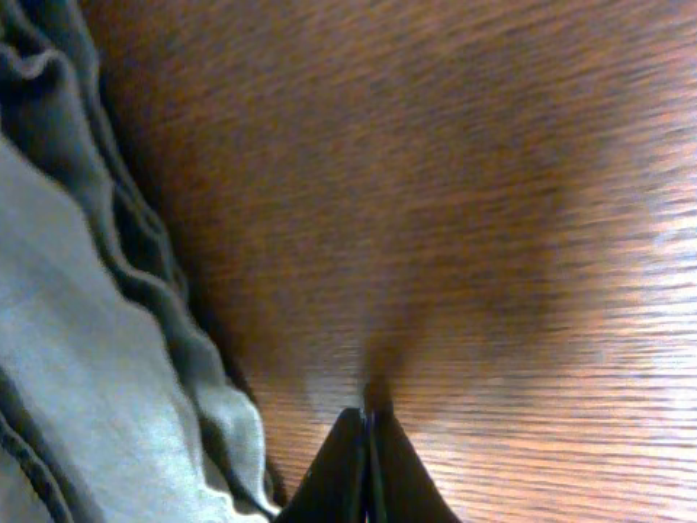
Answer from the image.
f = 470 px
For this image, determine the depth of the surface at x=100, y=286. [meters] ~0.103 m.
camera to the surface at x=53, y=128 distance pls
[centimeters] ~8.9 cm.
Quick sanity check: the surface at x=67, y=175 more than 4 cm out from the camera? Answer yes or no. Yes.
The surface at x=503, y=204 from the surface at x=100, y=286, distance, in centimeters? ~8.5 cm.
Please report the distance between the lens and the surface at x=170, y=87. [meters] ~0.083 m.
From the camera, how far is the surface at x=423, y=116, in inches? ~2.6 in.
